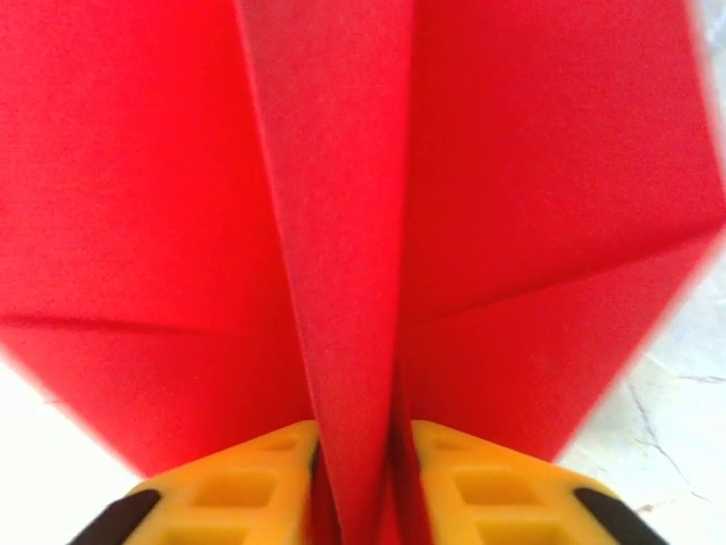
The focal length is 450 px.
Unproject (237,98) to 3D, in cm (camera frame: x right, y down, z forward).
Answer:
(-2.0, -3.0, 7.5)

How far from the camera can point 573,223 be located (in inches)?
3.08

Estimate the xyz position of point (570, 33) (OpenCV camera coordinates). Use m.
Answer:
(0.033, -0.038, 0.069)

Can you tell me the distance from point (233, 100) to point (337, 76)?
0.071 ft

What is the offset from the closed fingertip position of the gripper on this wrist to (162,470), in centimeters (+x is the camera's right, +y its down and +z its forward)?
(-4.4, 0.8, 0.4)

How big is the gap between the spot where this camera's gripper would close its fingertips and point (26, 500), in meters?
0.083

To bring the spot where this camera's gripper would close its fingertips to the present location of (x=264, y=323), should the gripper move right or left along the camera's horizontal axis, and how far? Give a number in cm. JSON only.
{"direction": "left", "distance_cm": 2.0}

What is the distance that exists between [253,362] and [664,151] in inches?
3.26

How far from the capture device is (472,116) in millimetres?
74

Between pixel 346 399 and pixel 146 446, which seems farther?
pixel 146 446

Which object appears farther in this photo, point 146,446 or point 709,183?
point 146,446

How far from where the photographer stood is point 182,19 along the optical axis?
0.236 ft

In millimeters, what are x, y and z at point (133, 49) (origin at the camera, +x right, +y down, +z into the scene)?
(-38, -38, 74)

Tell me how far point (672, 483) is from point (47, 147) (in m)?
0.139

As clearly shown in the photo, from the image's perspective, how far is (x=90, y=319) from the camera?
89 mm

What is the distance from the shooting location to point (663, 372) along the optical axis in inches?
3.40

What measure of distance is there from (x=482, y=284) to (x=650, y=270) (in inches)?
1.16

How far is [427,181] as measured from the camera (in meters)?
0.078

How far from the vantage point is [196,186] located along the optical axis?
0.265 feet

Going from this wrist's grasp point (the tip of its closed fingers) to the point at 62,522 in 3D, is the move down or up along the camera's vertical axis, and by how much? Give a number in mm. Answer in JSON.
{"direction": "down", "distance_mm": 25}

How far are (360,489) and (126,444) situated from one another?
5.5 cm

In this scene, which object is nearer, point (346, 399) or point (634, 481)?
point (346, 399)

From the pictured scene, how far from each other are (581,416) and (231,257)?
75 millimetres

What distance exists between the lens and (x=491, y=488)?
0.229 feet

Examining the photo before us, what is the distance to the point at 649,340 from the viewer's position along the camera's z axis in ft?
0.278
